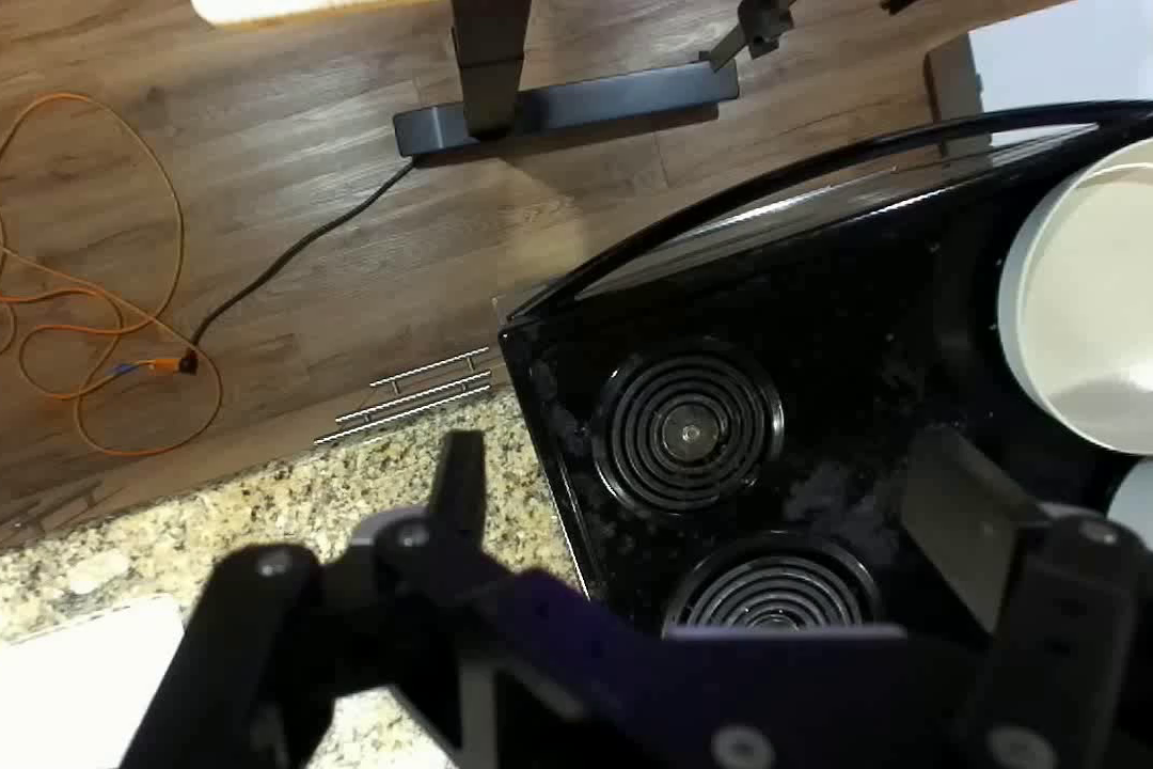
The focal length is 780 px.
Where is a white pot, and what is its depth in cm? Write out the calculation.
Position in the image: (1137, 294)
Edges: (1114, 153), (1114, 450)
Size in pixels = 450 − 153 = 297 px
Actual size ≈ 26.3 cm
Distance = focal length × actual size ÷ size in pixels = 780 × 26.3 ÷ 297 = 69.1 cm
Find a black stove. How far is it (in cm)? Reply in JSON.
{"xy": [859, 352], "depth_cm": 71.7}
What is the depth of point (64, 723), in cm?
77.3
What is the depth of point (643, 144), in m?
1.577
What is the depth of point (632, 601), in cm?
72.5
